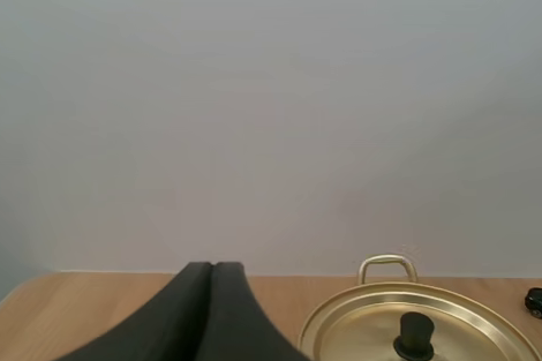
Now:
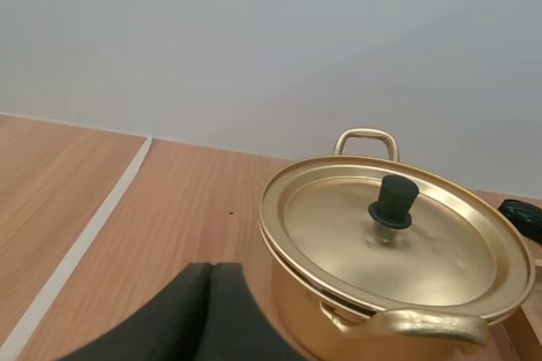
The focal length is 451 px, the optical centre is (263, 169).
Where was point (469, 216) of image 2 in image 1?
[491, 333]
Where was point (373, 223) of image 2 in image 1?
[399, 359]
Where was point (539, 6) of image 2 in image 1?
[518, 115]
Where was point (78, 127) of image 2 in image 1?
[130, 273]
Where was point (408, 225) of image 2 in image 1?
[431, 357]
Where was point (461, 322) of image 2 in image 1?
out of view
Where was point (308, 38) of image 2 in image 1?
[319, 172]
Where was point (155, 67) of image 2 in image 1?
[190, 215]
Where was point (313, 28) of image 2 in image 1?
[322, 163]
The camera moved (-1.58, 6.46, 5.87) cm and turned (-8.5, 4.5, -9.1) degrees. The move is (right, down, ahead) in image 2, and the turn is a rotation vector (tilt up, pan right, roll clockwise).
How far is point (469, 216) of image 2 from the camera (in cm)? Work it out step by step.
Same point in image 1: (491, 333)
Lens distortion: small
Without the rotation = (491, 333) rotated by (8.5, -4.5, 9.1) degrees = (418, 285)
Parallax in y = 285 - 216 = 69 px
Pixels from centre = 285 - 169 = 116 px
Depth = (focal length * move down - pixels from centre * move ahead) / parallax = (451 * 6.46 - 116 * 5.87) / 69 = (2913.46 - 680.92) / 69 = 2232.54 / 69 = 32.4 cm
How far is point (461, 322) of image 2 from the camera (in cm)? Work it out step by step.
Same point in image 1: out of view, so can't triangulate
Estimated depth ≈ 19.0 cm
